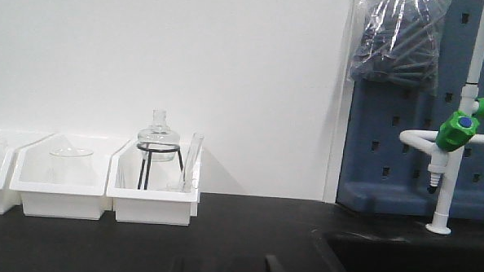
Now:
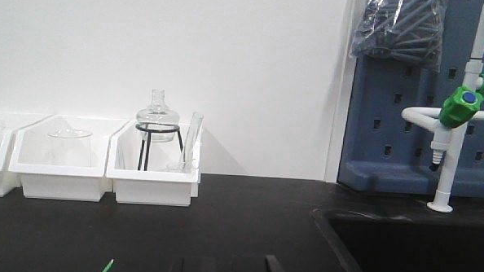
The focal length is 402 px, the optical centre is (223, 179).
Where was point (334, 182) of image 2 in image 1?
[333, 202]
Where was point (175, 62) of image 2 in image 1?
[177, 83]
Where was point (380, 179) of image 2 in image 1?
[378, 200]
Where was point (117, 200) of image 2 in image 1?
[117, 219]
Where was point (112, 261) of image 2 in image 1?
out of view
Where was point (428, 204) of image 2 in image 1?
[426, 226]
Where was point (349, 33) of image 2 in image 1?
[347, 58]
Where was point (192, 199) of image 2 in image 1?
[192, 218]
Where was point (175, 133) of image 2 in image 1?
[175, 152]
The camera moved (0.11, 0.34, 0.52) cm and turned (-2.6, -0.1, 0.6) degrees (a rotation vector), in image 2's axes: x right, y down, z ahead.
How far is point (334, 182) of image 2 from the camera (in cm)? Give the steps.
Match in image 1: (333, 202)
Lens distortion: small
With the camera's turn undone = (333, 202) rotated by (2.6, 0.1, -0.6) degrees = (334, 183)
Parallax in y = 183 - 182 = 1 px, too small to triangulate
Estimated depth ≈ 91.9 cm
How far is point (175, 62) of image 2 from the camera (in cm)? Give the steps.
Match in image 1: (177, 83)
Lens distortion: small
With the camera's turn undone = (177, 83) rotated by (2.6, 0.1, -0.6) degrees = (176, 64)
Parallax in y = 64 - 62 = 2 px, too small to triangulate
Estimated depth ≈ 84.2 cm
